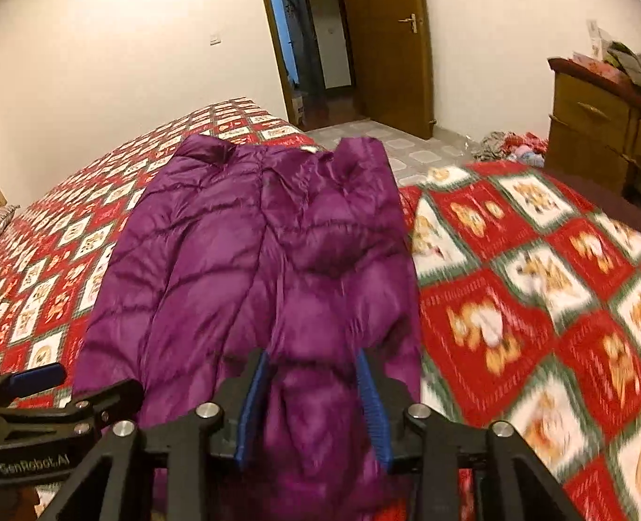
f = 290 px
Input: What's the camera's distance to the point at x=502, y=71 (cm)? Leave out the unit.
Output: 113.6
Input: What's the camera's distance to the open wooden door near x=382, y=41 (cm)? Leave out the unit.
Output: 183.3
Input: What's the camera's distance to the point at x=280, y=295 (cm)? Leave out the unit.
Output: 13.2
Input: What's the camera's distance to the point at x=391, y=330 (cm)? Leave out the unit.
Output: 12.3
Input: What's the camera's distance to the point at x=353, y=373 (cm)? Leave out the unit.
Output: 10.8
